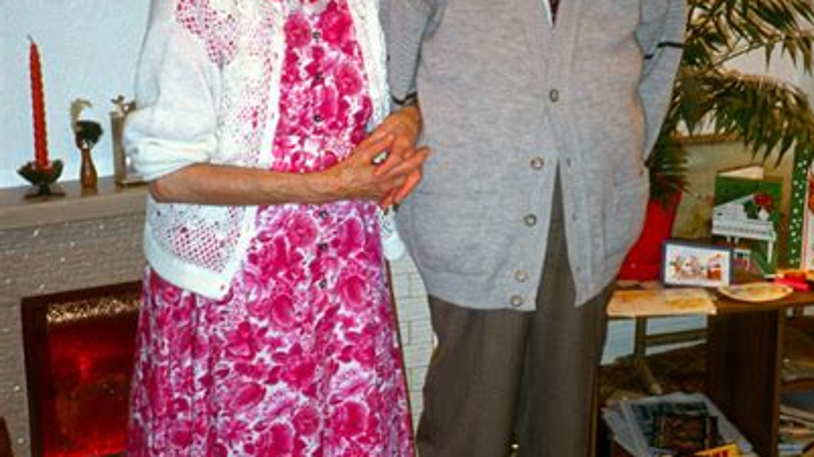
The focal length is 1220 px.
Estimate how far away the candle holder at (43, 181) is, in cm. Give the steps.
Opposite edges: (17, 173), (62, 173)
Physical span ≈ 8.2 cm
Apparent span = 62 - 17 = 45 px
Depth = focal length * physical span / apparent span = 1220 * 8.2 / 45 = 222.3 cm
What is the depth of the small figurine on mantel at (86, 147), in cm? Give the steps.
Opposite edges: (82, 99), (96, 192)
Physical span ≈ 17.7 cm
Apparent span = sqrt((96 - 82)^2 + (192 - 99)^2) = 94 px
Depth = focal length * physical span / apparent span = 1220 * 17.7 / 94 = 229.7 cm
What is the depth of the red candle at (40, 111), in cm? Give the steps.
Opposite edges: (34, 40), (42, 169)
Physical span ≈ 23.4 cm
Apparent span = sqrt((42 - 34)^2 + (169 - 40)^2) = 129 px
Depth = focal length * physical span / apparent span = 1220 * 23.4 / 129 = 221.3 cm
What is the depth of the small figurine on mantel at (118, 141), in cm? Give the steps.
Opposite edges: (121, 95), (127, 188)
Physical span ≈ 17.8 cm
Apparent span = sqrt((127 - 121)^2 + (188 - 95)^2) = 93 px
Depth = focal length * physical span / apparent span = 1220 * 17.8 / 93 = 233.5 cm
